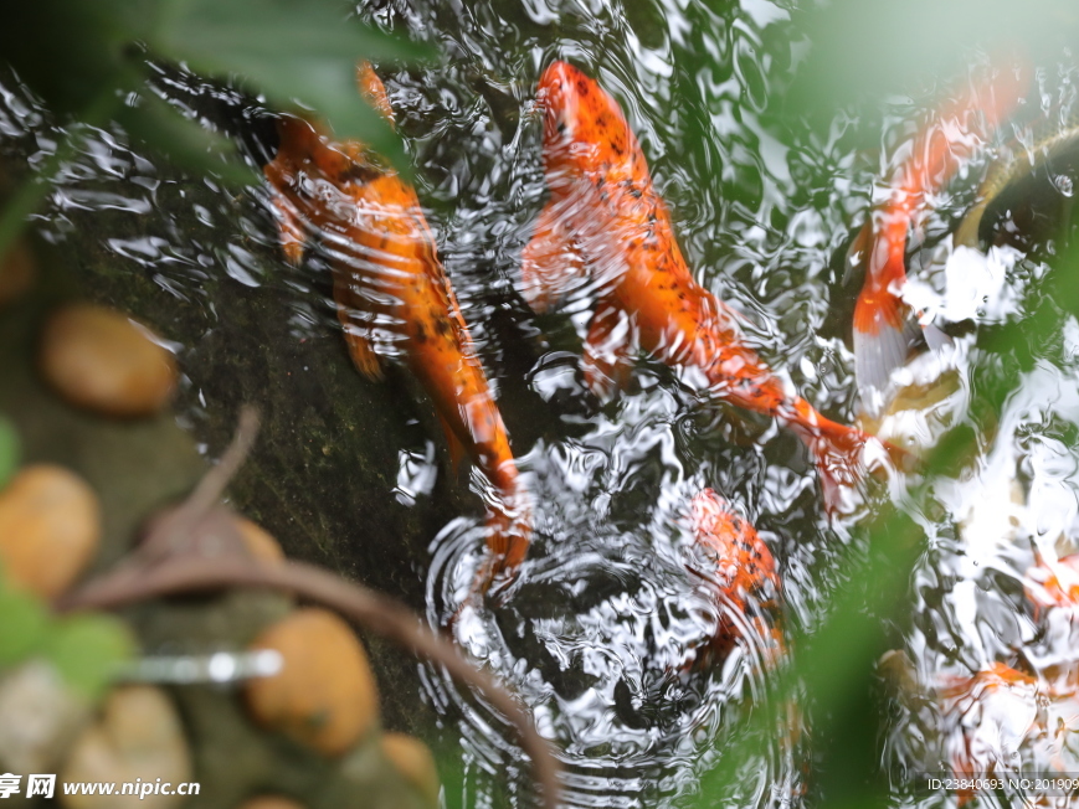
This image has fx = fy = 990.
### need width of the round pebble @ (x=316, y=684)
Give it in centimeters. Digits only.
6.5

